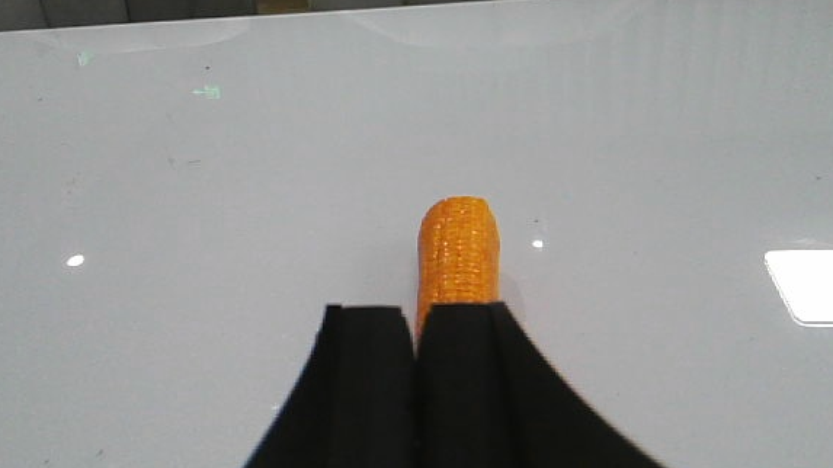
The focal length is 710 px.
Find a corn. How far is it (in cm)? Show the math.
Location: (460, 240)
Edges: (418, 266), (497, 267)
Size in the image = sqrt((497 - 418)**2 + (267 - 266)**2) = 79 px
Actual size ~ 3.9 cm
Distance = focal length * actual size / size in the image = 710 * 3.9 / 79 = 35.1 cm
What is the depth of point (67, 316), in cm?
40.8
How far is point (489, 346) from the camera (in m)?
0.11
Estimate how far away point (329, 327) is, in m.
0.11
